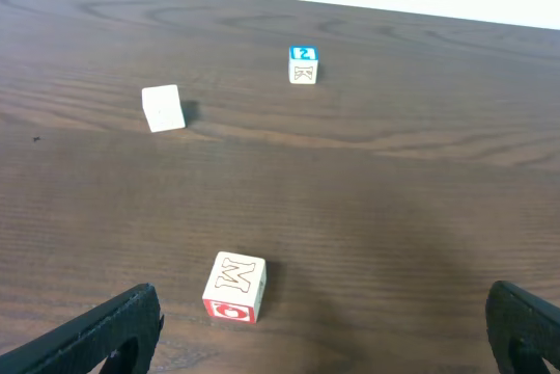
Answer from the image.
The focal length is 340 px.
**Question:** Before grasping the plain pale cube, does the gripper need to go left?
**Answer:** Yes

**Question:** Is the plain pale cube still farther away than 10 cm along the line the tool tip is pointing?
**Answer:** Yes

